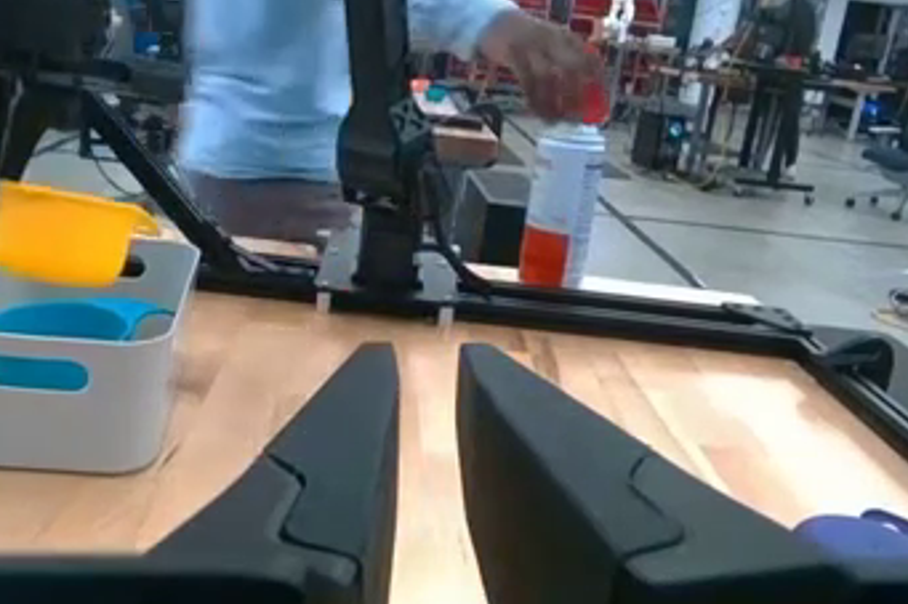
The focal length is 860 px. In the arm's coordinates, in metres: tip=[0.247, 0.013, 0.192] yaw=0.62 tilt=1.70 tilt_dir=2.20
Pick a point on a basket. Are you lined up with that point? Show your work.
Basket: pixel (51, 395)
Spot straight below the gripper: below the picture
Gap right in the picture ≈ -0.146 m
Gap up in the picture ≈ 0.303 m
Picture right, in the arm's axes = (cos(yaw), sin(yaw)) = (cos(0.62), sin(0.62)) = (0.814, 0.581)
Picture up, in the arm's axes = (-sin(yaw), cos(yaw)) = (-0.581, 0.814)
Move = gap right × picture right + gap up × picture up = -0.146 × (0.814, 0.581) + 0.303 × (-0.581, 0.814) = (-0.295, 0.162) m
Goal = tip + move = (0.247, 0.013) + (-0.295, 0.162) = (-0.048, 0.175) m
Length of the move = √((-0.295)² + 0.162²) = 0.337 m
Lined up (within 0.02 m)? 0.337 ≥ 0.02, so no
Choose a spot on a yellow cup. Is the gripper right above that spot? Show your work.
Yellow cup: pixel (62, 230)
Spot straight below the gripper: below the picture
Gap right in the picture ≈ -0.151 m
Gap up in the picture ≈ 0.332 m
Picture right, in the arm's axes = (cos(yaw), sin(yaw)) = (cos(0.62), sin(0.62)) = (0.814, 0.581)
Picture up, in the arm's axes = (-sin(yaw), cos(yaw)) = (-0.581, 0.814)
Move = gap right × picture right + gap up × picture up = -0.151 × (0.814, 0.581) + 0.332 × (-0.581, 0.814) = (-0.316, 0.183) m
Goal = tip + move = (0.247, 0.013) + (-0.316, 0.183) = (-0.069, 0.196) m
Length of the move = √((-0.316)² + 0.183²) = 0.365 m
Lined up (within 0.02 m)? 0.365 ≥ 0.02, so no
